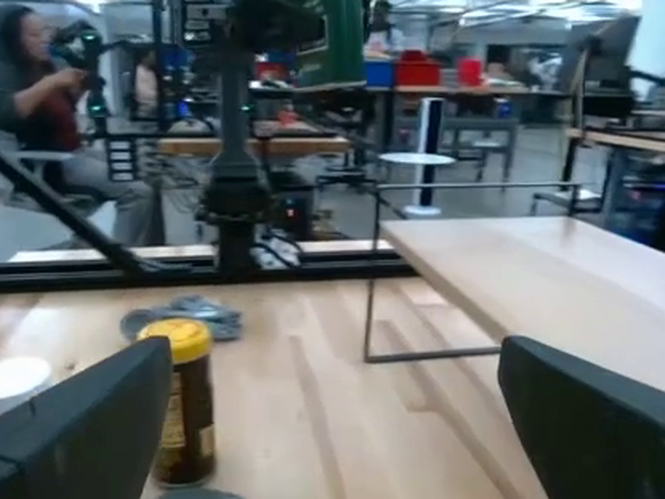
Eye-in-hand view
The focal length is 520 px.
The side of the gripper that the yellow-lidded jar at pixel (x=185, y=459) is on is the left.
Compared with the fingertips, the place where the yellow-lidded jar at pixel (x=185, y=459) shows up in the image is lower.
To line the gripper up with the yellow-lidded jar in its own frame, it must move 0.187 metres down.
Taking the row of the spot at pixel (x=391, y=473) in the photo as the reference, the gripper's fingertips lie above it.
